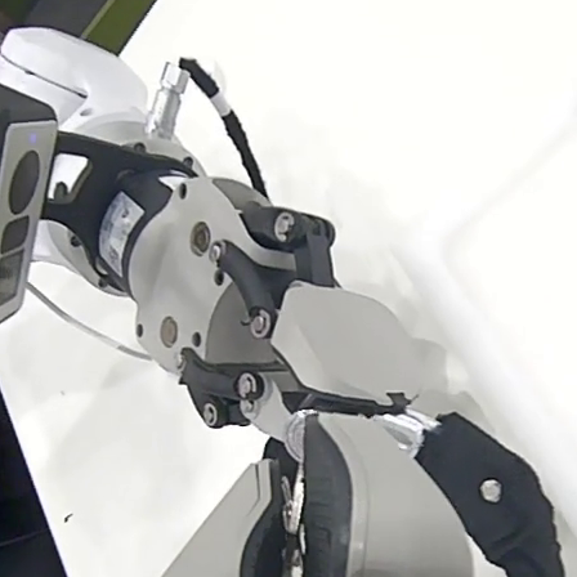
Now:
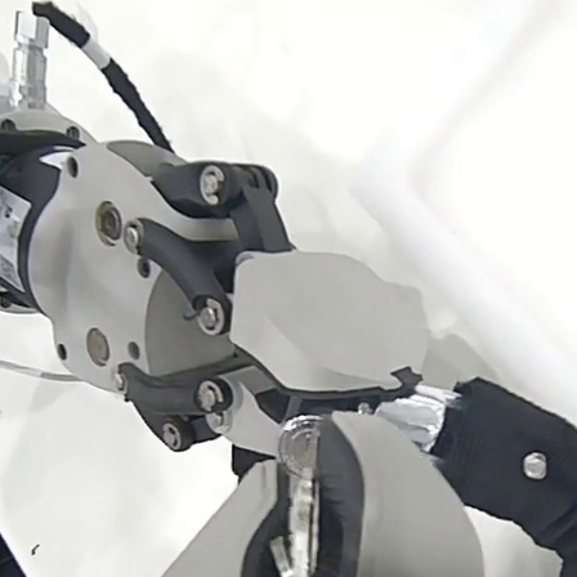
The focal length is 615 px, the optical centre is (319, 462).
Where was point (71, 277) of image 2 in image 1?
[161, 273]
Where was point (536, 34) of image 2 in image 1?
[556, 153]
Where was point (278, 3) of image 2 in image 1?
[363, 96]
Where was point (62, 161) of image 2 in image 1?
[175, 184]
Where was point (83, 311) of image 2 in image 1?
[164, 301]
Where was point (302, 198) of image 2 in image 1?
[355, 253]
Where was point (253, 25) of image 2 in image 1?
[340, 110]
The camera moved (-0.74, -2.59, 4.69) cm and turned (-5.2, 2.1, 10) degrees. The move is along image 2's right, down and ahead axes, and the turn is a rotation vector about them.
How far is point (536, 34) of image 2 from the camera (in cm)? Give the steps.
In image 1: (556, 153)
Lens distortion: too large to triangulate
Depth by eye ≈ 19.9 cm
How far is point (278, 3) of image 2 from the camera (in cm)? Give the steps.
In image 1: (363, 96)
Lens distortion: too large to triangulate
Depth by eye ≈ 28.4 cm
